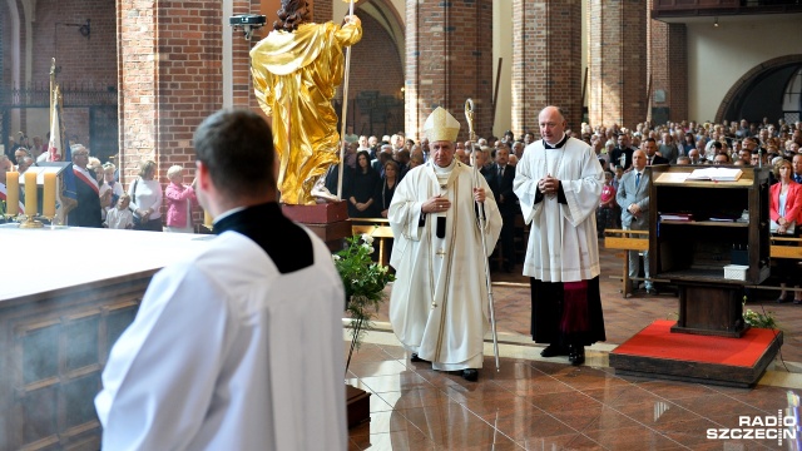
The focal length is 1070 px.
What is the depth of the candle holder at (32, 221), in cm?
605.9
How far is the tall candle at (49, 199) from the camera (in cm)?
593.4
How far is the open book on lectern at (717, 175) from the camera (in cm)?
758.8
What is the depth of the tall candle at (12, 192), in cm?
603.5
